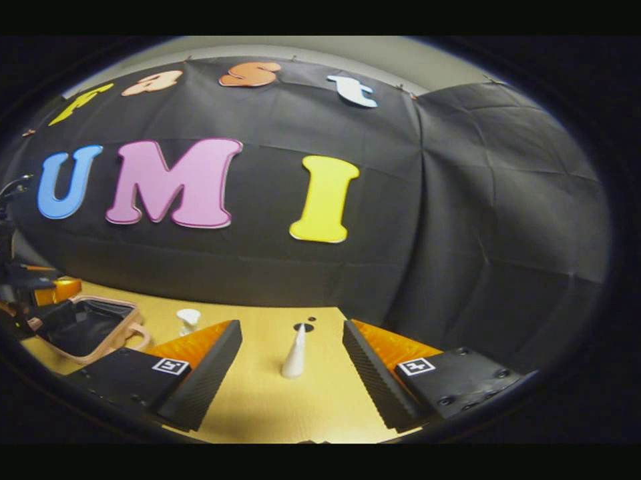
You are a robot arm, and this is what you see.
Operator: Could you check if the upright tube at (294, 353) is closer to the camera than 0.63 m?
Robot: Yes.
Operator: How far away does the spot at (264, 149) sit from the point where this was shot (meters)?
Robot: 0.44 m.
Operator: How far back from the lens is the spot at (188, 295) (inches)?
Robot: 19 in.
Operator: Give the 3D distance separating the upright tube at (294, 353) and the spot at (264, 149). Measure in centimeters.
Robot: 50 cm.
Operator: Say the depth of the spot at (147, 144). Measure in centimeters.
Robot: 31 cm.
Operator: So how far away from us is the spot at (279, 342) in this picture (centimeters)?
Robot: 39 cm.
